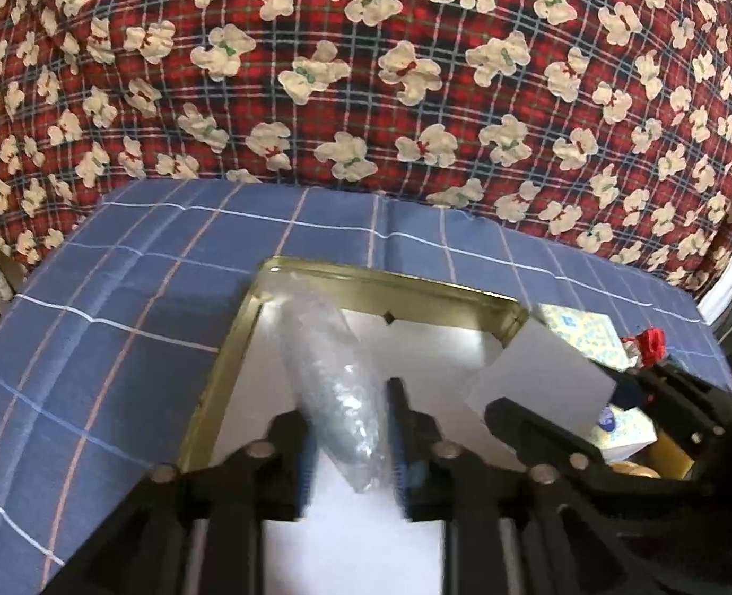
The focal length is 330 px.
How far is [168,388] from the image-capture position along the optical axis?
0.587ft

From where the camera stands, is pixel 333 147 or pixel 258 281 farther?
pixel 333 147

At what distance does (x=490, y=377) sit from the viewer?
0.132 meters

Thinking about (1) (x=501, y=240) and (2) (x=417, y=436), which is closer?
(2) (x=417, y=436)

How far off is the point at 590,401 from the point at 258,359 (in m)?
0.191

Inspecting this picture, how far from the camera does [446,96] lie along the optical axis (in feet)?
0.997

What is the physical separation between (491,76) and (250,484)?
397 millimetres

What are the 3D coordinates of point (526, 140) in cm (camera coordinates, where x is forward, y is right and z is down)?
(33.6, 20.2, -19.6)

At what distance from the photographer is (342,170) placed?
38.1 centimetres

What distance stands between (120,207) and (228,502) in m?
0.420

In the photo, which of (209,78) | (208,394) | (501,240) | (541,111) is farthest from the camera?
(501,240)

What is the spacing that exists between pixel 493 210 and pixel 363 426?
1.384 ft

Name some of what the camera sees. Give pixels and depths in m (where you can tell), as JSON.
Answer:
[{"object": "blue checked tablecloth", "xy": [96, 326], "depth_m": 0.194}, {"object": "gold metal tin", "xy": [388, 283], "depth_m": 0.229}, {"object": "block", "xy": [542, 373], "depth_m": 0.125}, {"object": "clear bubble-wrap bag", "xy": [332, 384]}]

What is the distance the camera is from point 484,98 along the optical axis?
30.0 cm

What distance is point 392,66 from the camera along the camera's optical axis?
0.277 meters

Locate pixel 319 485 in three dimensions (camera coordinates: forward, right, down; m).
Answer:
(0.153, -0.024, 0.102)

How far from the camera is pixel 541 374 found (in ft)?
0.408

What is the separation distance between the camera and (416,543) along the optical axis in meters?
0.137
